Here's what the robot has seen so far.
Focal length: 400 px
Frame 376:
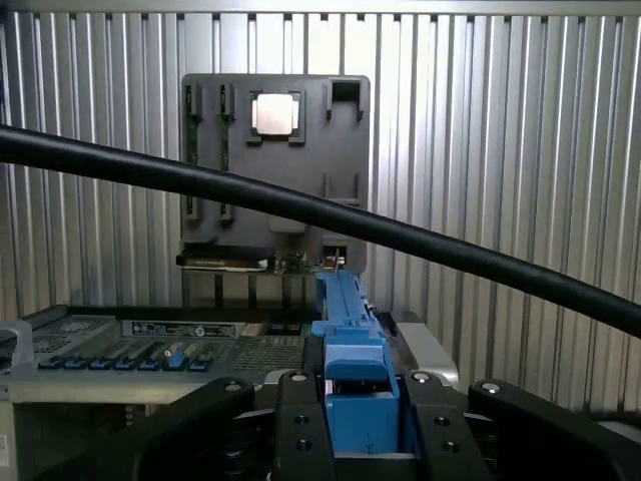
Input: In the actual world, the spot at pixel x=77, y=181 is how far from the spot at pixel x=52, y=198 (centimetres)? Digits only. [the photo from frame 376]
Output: 3.6
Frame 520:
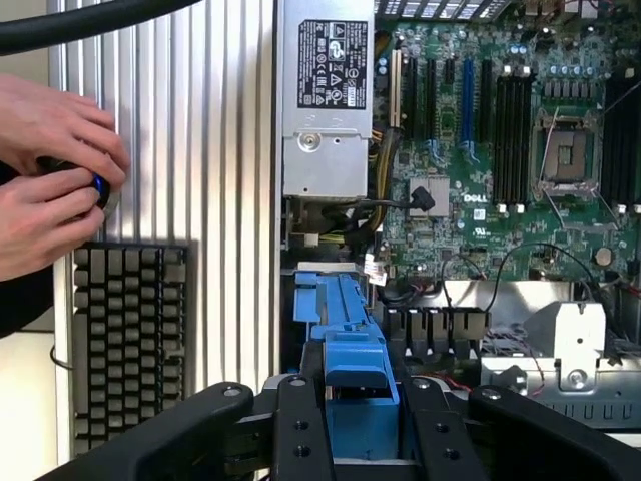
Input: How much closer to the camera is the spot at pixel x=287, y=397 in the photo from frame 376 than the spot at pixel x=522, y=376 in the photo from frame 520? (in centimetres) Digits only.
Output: 21.4
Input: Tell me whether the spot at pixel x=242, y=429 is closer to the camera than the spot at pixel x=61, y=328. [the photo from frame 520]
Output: Yes
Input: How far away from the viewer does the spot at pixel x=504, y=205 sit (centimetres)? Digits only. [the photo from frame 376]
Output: 44.6
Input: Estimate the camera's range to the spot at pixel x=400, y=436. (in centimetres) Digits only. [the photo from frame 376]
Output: 10.9
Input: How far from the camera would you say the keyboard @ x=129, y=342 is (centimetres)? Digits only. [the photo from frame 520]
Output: 44.1
